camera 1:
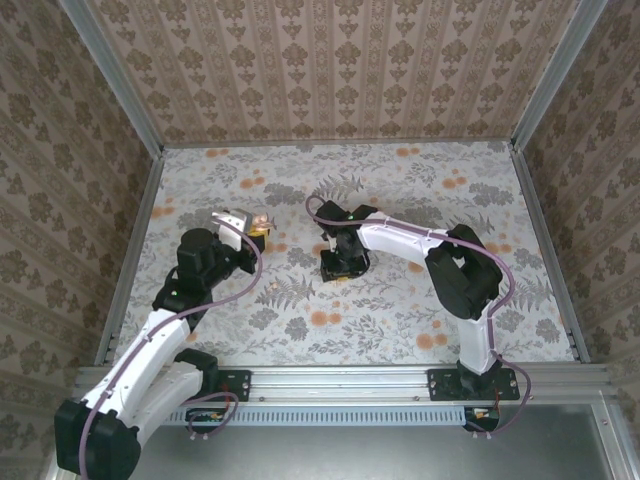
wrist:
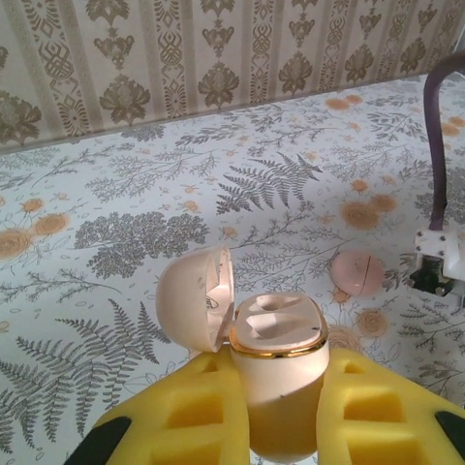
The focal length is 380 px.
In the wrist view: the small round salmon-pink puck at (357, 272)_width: 52 millimetres.
